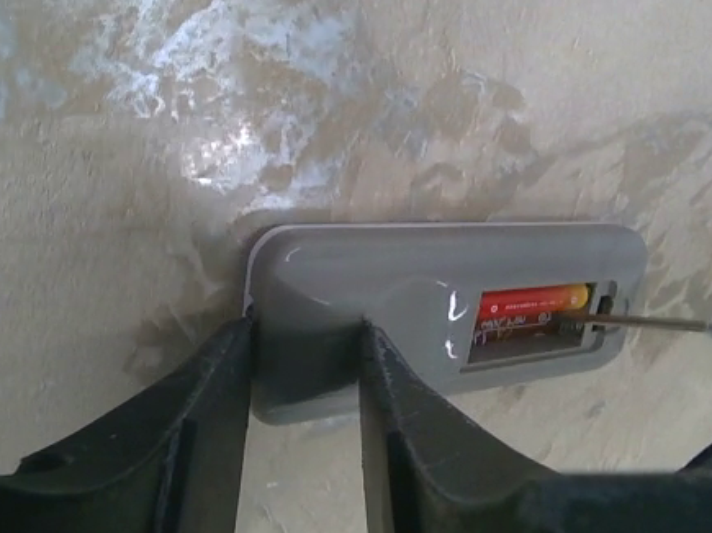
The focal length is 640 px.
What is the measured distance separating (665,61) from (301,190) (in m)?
0.13

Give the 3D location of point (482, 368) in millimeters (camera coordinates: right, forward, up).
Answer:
(36, 186, -29)

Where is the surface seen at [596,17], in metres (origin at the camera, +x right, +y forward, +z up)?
(0.070, 0.182, 0.072)

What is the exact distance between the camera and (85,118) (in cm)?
12.5

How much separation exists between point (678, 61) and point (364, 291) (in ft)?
0.45

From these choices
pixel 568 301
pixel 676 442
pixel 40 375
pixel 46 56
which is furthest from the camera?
pixel 676 442

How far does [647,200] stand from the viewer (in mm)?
222

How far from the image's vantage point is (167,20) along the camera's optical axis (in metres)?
0.13

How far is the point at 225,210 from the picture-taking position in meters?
0.15

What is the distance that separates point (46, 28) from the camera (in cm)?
11.7

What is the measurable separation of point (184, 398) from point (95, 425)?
0.54 inches

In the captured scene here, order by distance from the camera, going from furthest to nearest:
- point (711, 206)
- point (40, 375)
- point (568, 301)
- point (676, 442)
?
point (676, 442) → point (711, 206) → point (568, 301) → point (40, 375)

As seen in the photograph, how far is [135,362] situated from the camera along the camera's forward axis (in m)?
0.15

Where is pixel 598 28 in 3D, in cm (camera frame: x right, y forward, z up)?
(7.1, 18.4, 7.0)

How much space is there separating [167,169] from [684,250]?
19.7 cm

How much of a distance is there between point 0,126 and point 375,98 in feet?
0.27

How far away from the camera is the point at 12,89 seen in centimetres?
11.8

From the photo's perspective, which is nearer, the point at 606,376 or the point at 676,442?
the point at 606,376

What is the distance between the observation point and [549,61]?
179mm

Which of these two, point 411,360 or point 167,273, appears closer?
point 167,273

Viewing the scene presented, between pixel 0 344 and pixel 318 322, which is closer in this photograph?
pixel 0 344

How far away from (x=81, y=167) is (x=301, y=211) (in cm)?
5.2

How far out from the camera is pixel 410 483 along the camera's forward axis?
6.6 cm
